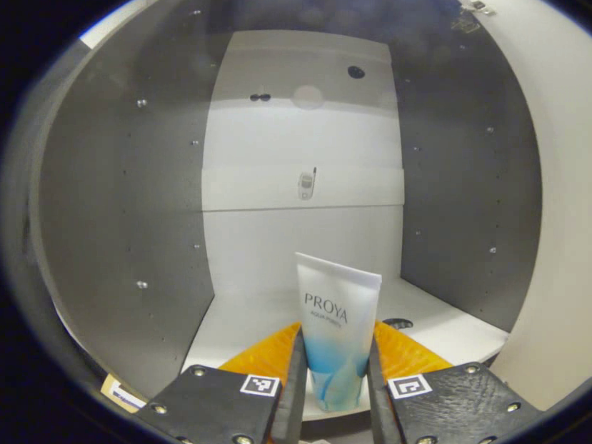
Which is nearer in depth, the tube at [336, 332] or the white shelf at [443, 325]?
tube

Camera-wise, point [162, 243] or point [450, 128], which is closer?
point [162, 243]

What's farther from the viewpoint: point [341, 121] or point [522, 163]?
point [341, 121]

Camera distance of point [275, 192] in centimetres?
37.9

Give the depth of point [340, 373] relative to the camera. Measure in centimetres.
9.8

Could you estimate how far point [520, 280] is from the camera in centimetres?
14.7

